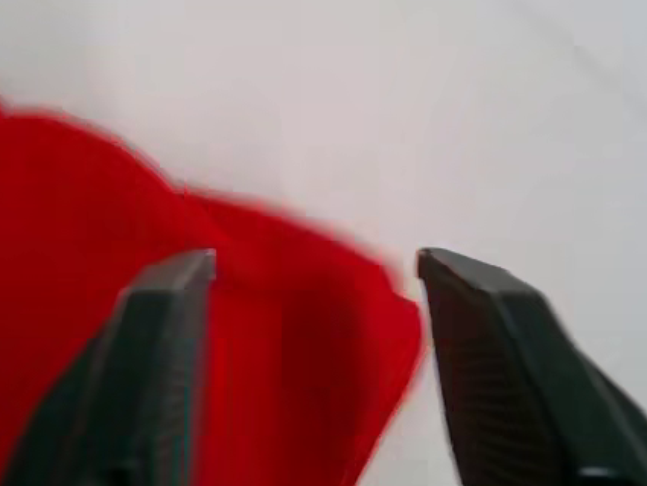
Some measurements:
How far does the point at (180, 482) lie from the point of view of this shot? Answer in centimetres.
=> 6.9 cm from the camera.
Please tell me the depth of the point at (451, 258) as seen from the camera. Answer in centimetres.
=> The camera is 9.5 cm from the point at (451, 258).
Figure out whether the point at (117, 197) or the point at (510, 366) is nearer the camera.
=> Going with the point at (510, 366).
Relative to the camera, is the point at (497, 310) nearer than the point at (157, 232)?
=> Yes
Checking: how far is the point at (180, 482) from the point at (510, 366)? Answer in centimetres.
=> ~4.0 cm
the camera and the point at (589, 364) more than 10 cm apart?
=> No
